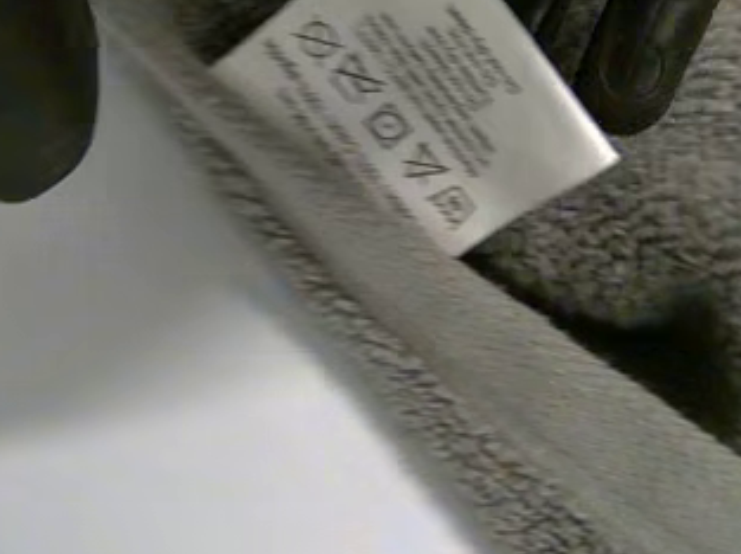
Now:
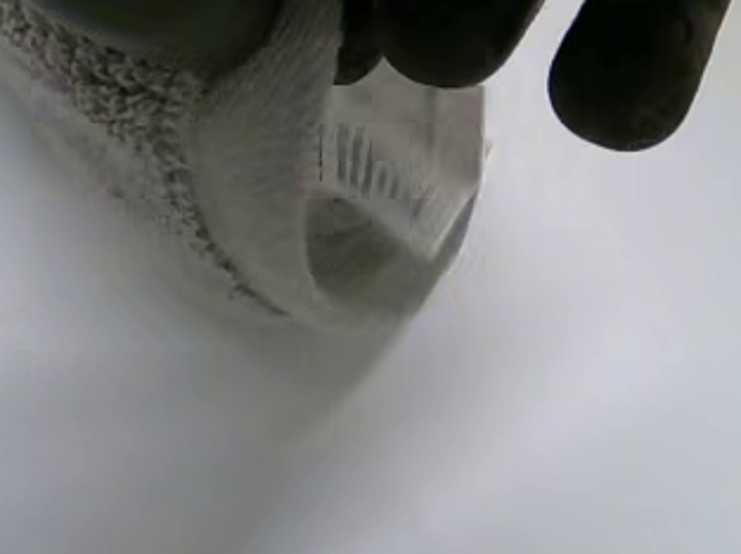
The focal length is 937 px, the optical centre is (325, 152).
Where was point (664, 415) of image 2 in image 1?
out of view
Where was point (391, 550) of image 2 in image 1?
out of view
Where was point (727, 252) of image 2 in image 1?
out of view
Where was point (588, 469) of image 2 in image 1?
out of view
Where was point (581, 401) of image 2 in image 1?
out of view
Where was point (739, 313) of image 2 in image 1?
out of view
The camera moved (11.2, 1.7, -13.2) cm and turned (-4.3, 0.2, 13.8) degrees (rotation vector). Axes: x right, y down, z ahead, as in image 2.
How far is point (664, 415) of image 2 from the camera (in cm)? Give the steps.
Match in image 1: out of view, so can't triangulate
Depth ≈ 40.1 cm
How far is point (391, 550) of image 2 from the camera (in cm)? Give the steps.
Match in image 1: out of view, so can't triangulate
Depth ≈ 30.8 cm
